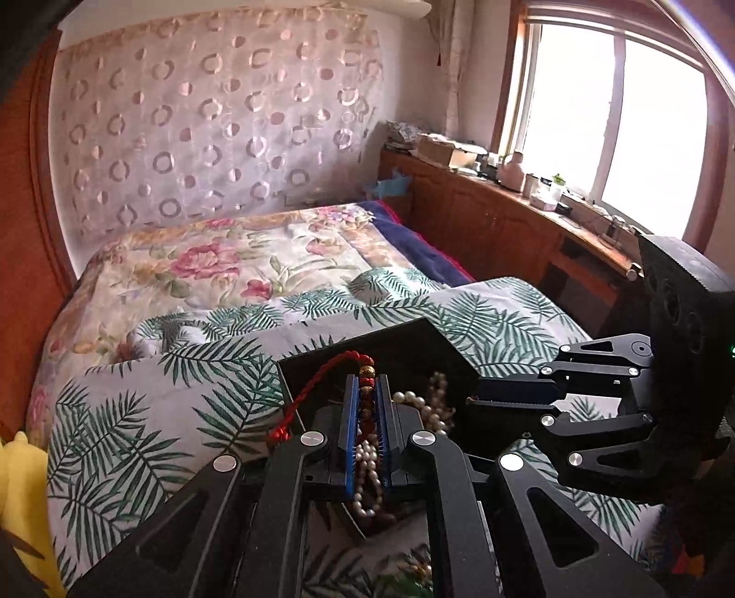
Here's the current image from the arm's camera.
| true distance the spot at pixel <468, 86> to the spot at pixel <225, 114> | 1.68 meters |
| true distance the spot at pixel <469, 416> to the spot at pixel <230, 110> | 1.95 meters |
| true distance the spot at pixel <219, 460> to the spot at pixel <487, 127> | 2.15 meters |
